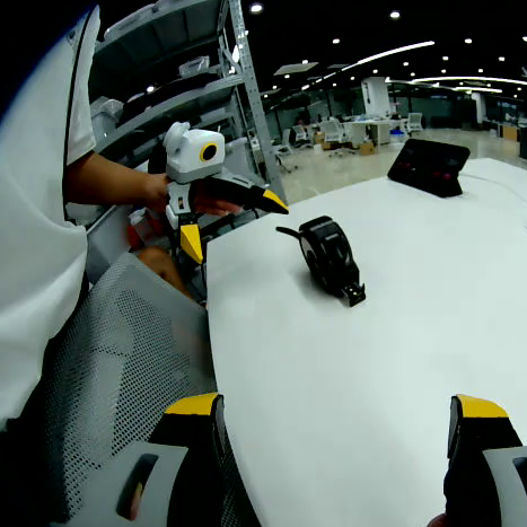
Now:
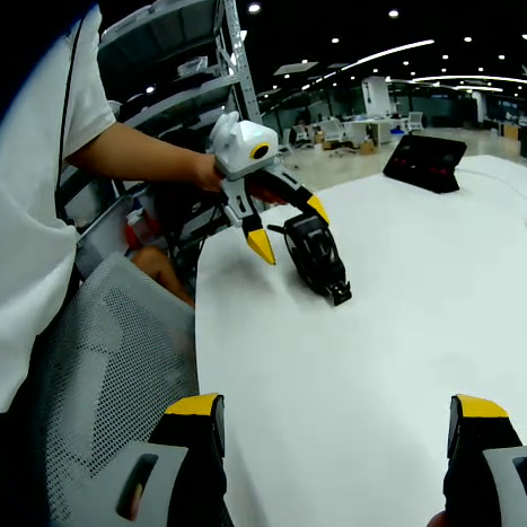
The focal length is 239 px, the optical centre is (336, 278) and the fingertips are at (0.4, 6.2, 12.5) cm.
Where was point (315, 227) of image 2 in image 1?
[332, 231]
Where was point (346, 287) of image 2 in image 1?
[361, 288]
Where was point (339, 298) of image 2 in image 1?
[354, 299]
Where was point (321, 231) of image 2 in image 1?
[337, 236]
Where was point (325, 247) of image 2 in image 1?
[342, 251]
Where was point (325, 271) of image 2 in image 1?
[340, 273]
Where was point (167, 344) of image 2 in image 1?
[179, 345]
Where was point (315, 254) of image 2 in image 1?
[332, 257]
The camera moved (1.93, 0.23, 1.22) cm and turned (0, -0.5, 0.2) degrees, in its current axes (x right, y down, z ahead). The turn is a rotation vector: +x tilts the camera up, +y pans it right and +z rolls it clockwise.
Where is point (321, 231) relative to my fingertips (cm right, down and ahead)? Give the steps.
Same point in image 1: (337, 236)
Lens distortion: small
Corrected for the turn = (337, 236) rotated by (0, 0.5, -0.2) degrees = (339, 236)
Shift in x = 339 - 321 = 18 px
Pixels from centre = 339 - 336 = 3 px
Depth = (focal length * move right - pixels from centre * move ahead) / shift = (239 * 1.93 - 3 * 1.22) / 18 = (461.27 - 3.66) / 18 = 457.61 / 18 = 25.4 cm
Right of the camera = (x - centre x) * depth / focal length = (321 - 336) * 25.4 / 239 = -1.6 cm
Down from the camera = (y - centre y) * depth / focal length = (231 - 278) * 25.4 / 239 = -5.0 cm
From the fingertips = (right, down, depth) - fingertips = (-1.6, -5.0, 25.4) - (0.4, 6.2, 12.5) = (-2.0, -11.2, 12.9) cm
Would closing now pinch that exact spot? no
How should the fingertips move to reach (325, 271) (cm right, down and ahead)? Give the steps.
Same point in image 1: (340, 273)
Lens distortion: small
Corrected for the turn = (340, 273) rotated by (0, 0.5, -0.2) degrees = (342, 273)
Shift in x = 342 - 325 = 17 px
Pixels from centre = 342 - 336 = 6 px
Depth = (focal length * move right - pixels from centre * move ahead) / shift = (239 * 1.93 - 6 * 1.22) / 17 = (461.27 - 7.32) / 17 = 453.95 / 17 = 26.7 cm
Right of the camera = (x - centre x) * depth / focal length = (325 - 336) * 26.7 / 239 = -1.2 cm
Down from the camera = (y - centre y) * depth / focal length = (271 - 278) * 26.7 / 239 = -0.8 cm
From the fingertips = (right, down, depth) - fingertips = (-1.2, -0.8, 26.7) - (0.4, 6.2, 12.5) = (-1.6, -7.0, 14.2) cm
Would closing now pinch that exact spot? no
